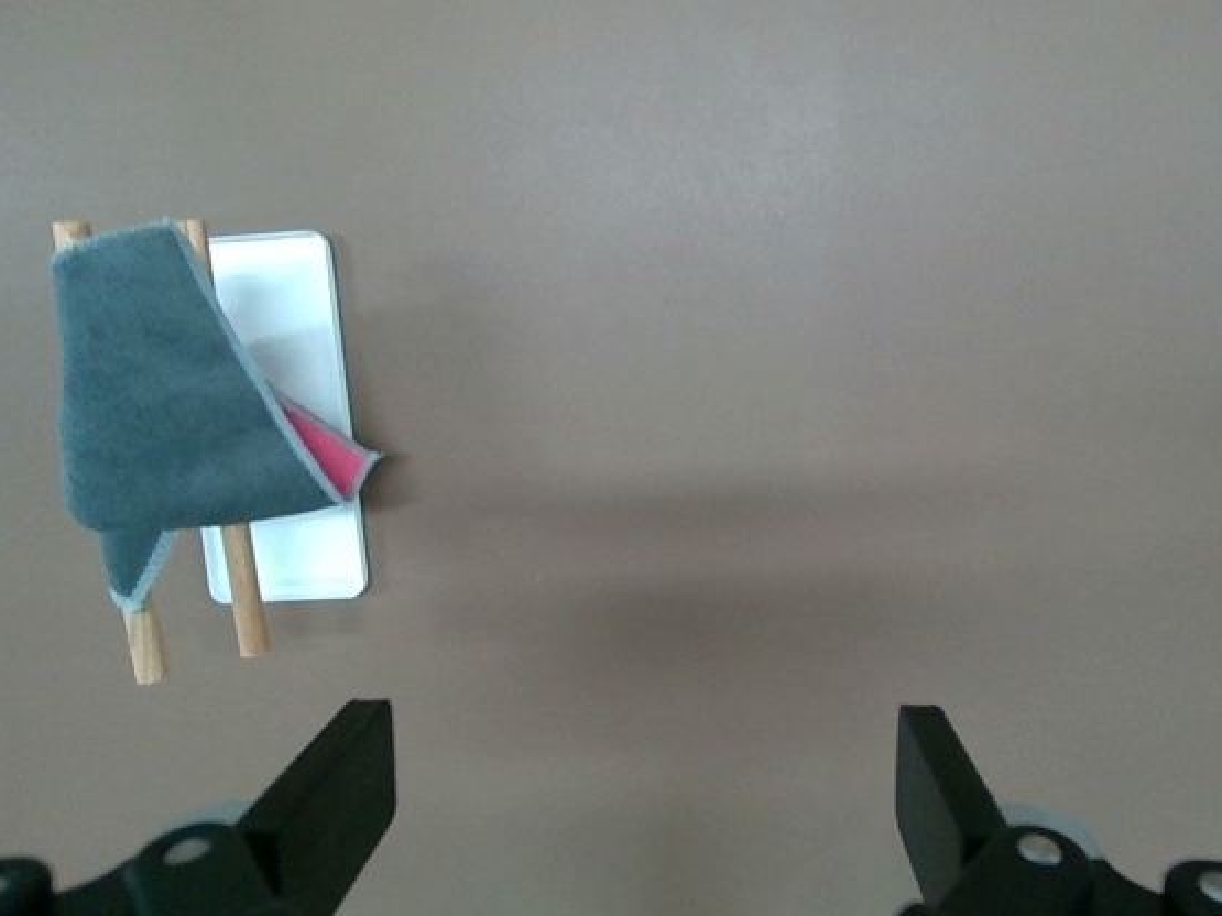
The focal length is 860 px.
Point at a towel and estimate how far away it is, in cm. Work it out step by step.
Position in the image: (181, 441)
Edge pixels: (94, 238), (242, 520)
Size in pixels = √((242 - 94)² + (520 - 238)²) = 318 px
True size ≈ 15.8 cm
Distance from the camera = focal length × true size / size in pixels = 860 × 15.8 / 318 = 42.7 cm
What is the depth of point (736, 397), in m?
0.550
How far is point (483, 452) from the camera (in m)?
0.560
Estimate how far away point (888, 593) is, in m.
0.563
